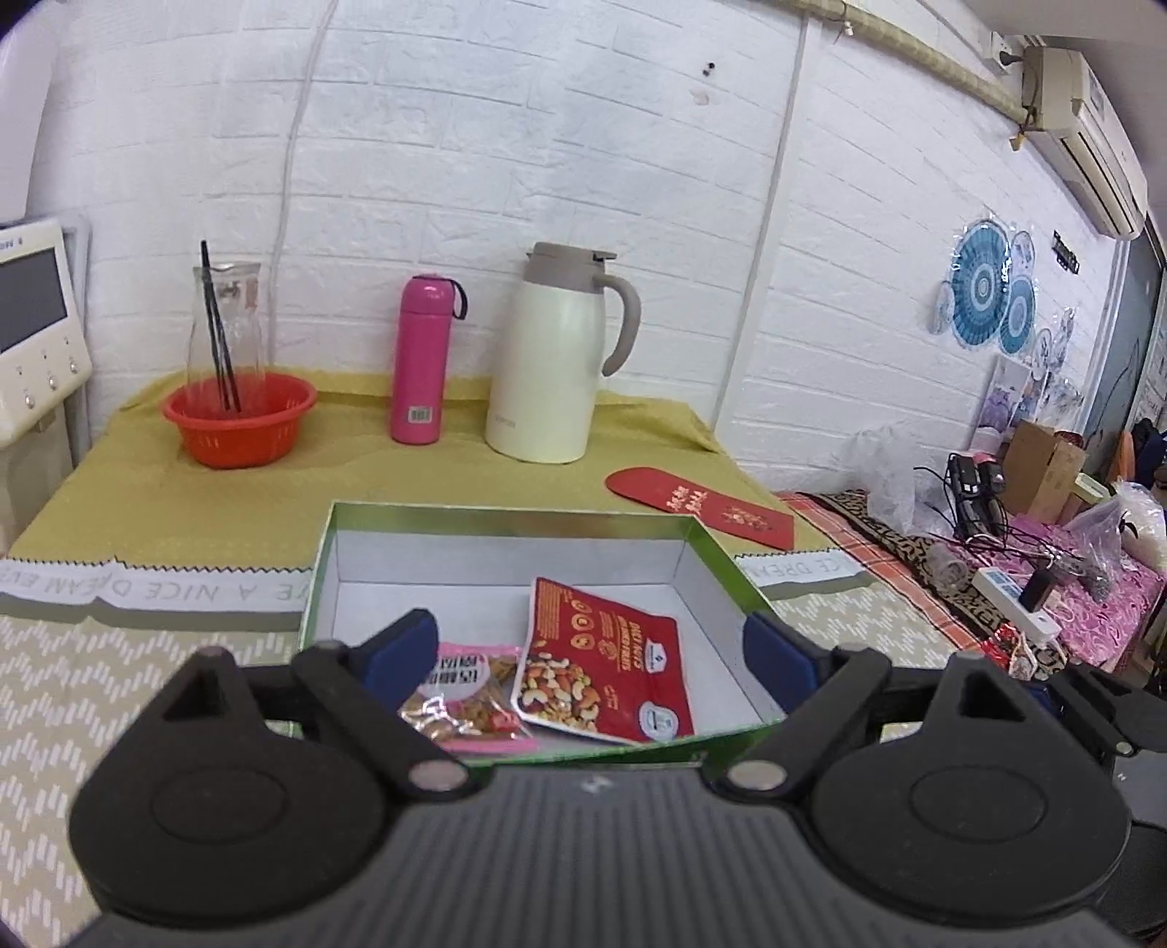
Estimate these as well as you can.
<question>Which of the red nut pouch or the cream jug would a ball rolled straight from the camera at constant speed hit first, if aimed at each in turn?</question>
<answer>the red nut pouch</answer>
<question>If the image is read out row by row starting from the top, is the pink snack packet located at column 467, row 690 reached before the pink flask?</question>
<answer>no</answer>
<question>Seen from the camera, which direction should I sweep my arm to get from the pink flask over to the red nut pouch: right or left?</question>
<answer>right</answer>
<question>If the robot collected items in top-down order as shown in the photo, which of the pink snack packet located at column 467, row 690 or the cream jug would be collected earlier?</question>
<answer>the cream jug</answer>
